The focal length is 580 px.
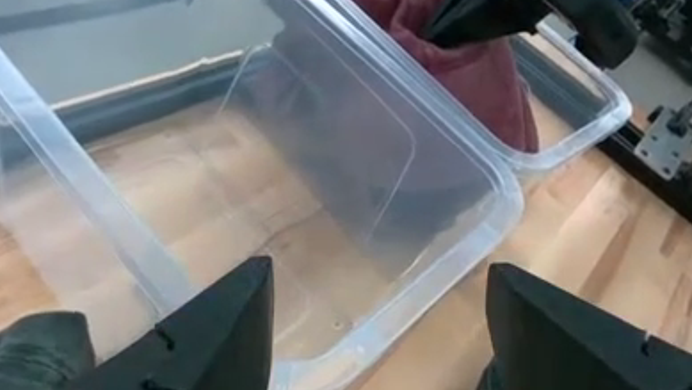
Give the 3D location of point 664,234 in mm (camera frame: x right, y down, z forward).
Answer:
(358, 44, 652)

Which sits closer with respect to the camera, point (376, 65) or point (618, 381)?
point (618, 381)

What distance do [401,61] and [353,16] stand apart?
0.147 feet

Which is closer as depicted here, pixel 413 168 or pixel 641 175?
pixel 413 168

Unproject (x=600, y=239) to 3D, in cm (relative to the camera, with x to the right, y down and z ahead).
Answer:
(25.7, 4.5, 58.7)

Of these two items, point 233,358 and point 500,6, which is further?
point 500,6

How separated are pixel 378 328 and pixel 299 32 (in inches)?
9.46

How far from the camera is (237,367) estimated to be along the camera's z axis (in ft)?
0.251

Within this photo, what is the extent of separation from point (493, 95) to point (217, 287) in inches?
13.30

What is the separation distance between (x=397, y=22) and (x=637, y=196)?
433mm

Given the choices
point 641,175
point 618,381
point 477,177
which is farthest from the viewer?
point 641,175

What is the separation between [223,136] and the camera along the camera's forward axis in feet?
1.492

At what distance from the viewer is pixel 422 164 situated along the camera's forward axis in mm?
372

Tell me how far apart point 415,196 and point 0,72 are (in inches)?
9.93

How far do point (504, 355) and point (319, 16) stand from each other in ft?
1.049

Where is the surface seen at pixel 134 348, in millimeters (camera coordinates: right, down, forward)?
(-26, 19, 70)

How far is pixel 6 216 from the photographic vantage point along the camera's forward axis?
0.324m

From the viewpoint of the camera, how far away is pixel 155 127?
43.0 cm

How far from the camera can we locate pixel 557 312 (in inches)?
3.31

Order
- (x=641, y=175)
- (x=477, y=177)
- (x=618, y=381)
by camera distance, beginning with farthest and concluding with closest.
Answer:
(x=641, y=175) > (x=477, y=177) > (x=618, y=381)

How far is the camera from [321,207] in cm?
45.3

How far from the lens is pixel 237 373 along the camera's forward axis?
0.077m

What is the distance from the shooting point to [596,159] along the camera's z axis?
0.693 metres
